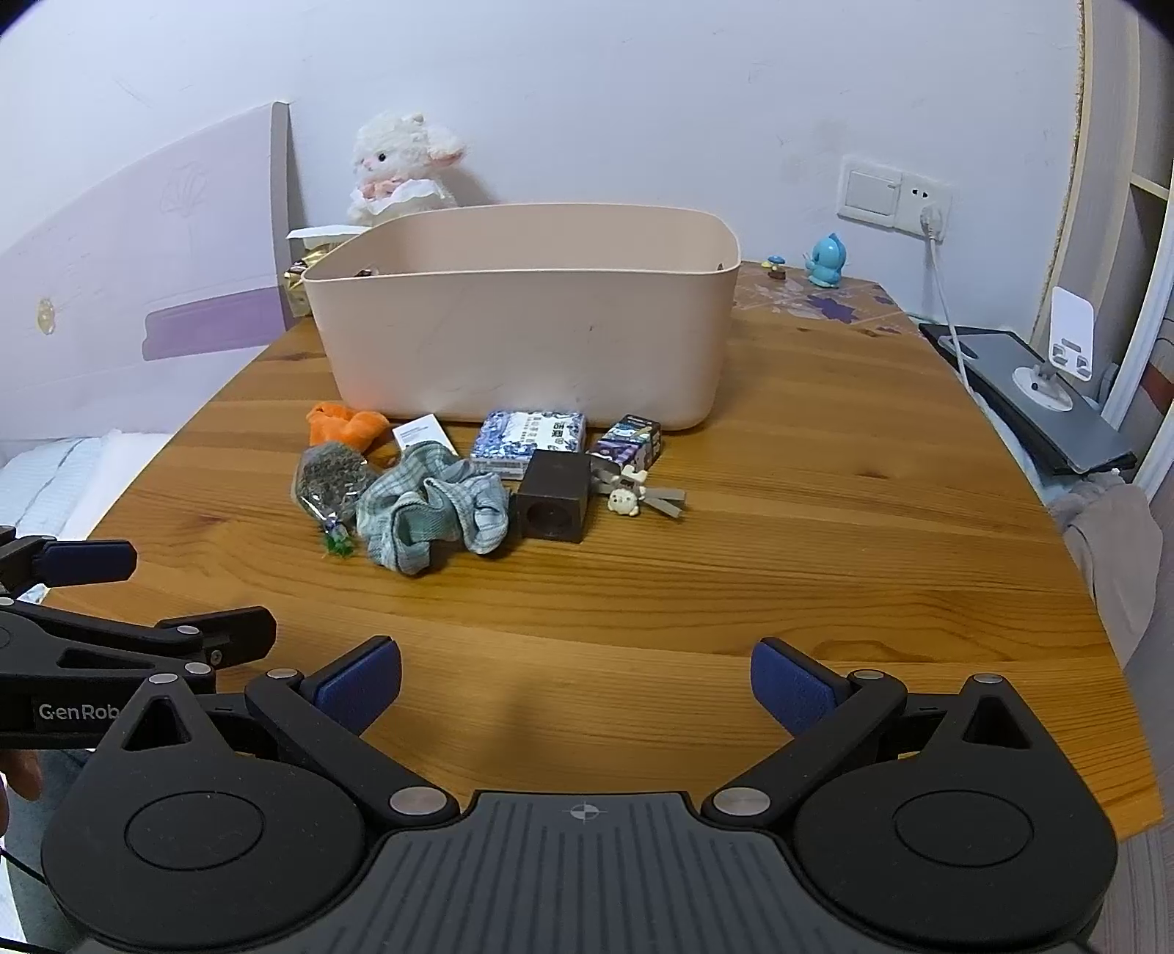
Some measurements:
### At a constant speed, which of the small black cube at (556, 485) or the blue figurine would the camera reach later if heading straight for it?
the blue figurine

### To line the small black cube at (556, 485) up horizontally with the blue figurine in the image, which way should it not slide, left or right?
left

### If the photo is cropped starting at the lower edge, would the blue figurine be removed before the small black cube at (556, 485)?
no

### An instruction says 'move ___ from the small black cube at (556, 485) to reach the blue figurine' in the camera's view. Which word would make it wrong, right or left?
left

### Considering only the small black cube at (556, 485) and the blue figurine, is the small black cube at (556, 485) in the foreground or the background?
the foreground

